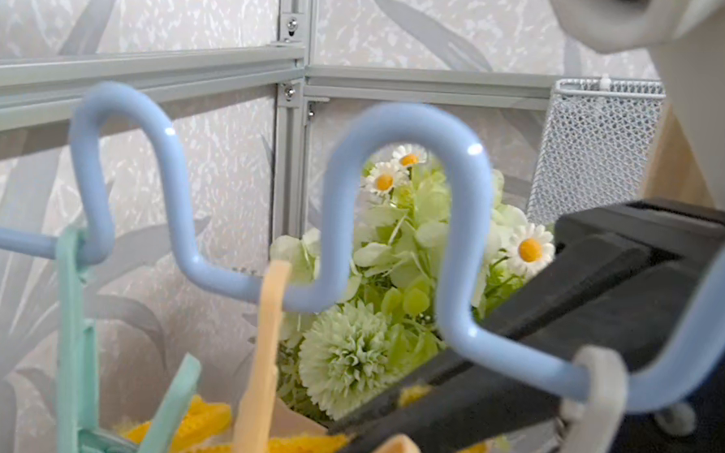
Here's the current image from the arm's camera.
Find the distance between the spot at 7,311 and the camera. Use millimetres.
307 millimetres.
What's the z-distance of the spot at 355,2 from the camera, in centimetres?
62.7 centimetres.
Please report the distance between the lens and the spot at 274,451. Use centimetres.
11.3 centimetres.
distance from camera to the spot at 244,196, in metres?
0.608 metres.
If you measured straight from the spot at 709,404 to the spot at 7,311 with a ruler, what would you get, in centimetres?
34.8 centimetres.
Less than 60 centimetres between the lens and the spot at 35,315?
Yes.
